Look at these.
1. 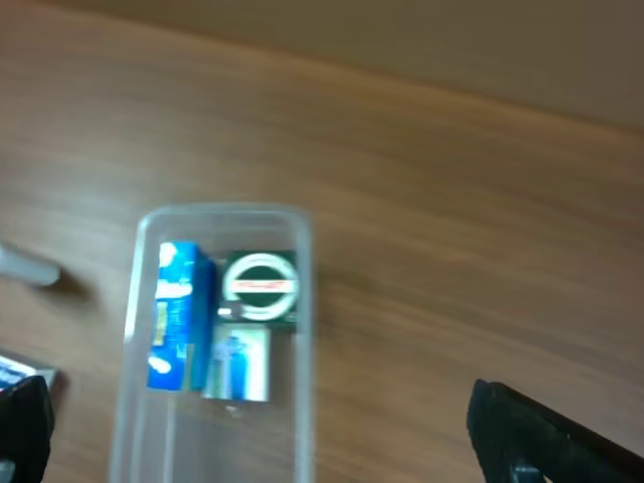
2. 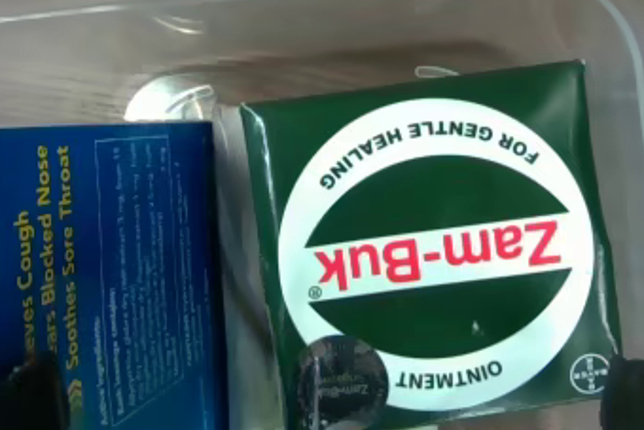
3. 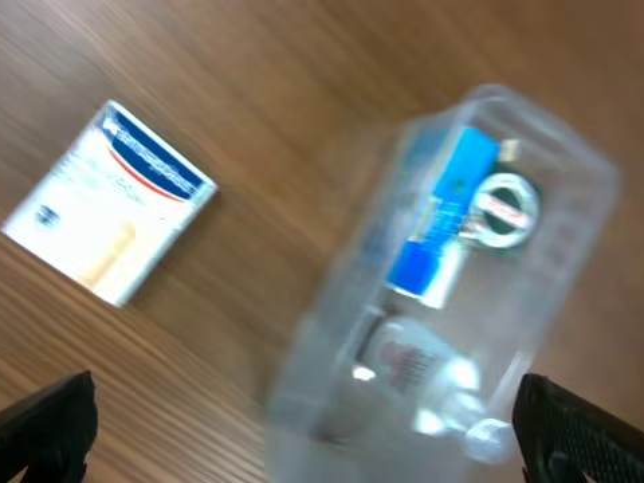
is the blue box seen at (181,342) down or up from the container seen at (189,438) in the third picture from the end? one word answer up
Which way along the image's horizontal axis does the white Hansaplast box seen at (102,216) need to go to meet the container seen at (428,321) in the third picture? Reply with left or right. right
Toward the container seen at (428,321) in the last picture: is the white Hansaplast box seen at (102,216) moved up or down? down
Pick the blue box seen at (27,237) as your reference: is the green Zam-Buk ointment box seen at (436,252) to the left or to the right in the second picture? right
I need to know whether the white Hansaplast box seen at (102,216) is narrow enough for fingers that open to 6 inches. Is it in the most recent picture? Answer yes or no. yes
